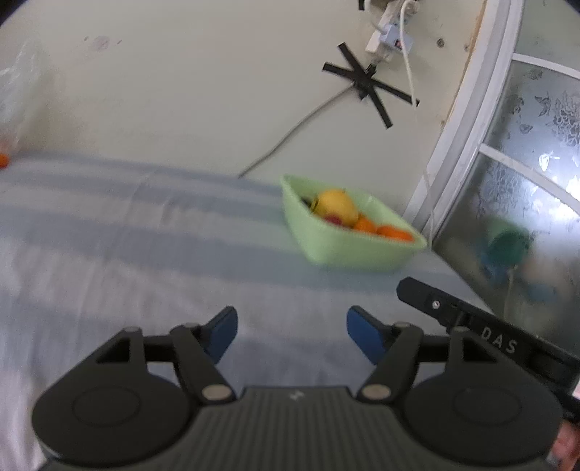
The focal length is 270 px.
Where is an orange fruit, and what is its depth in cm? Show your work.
Position in the image: (363, 224)
Edges: (356, 221), (375, 233)
Size in pixels = sqrt((375 - 356)**2 + (233 - 221)**2) = 22 px
Actual size ~ 2.7 cm
Distance from the camera = focal length * actual size / size in pixels = 270 * 2.7 / 22 = 33.1 cm
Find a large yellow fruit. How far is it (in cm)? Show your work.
Position in the image: (335, 201)
Edges: (317, 197), (358, 212)
Size in pixels = sqrt((358 - 317)**2 + (212 - 197)**2) = 44 px
Actual size ~ 5.7 cm
Distance from the camera = focal length * actual size / size in pixels = 270 * 5.7 / 44 = 35.0 cm
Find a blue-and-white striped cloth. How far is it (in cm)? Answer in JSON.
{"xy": [105, 246], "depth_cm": 20.1}
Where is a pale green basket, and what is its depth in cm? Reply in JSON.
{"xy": [327, 244], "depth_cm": 27.0}
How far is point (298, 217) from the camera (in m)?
0.295
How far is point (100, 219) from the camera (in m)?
0.228
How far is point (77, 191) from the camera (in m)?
0.256
